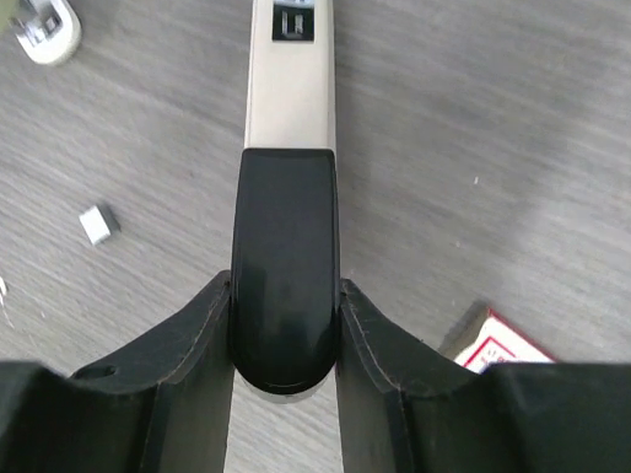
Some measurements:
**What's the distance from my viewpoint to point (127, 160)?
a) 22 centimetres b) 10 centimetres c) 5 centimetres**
a)

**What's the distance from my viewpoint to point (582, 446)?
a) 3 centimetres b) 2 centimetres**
a)

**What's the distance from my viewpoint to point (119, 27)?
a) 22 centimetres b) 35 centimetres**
a)

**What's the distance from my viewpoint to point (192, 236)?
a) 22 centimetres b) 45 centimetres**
a)

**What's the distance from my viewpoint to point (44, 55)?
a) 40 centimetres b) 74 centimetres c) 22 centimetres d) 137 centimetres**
c)

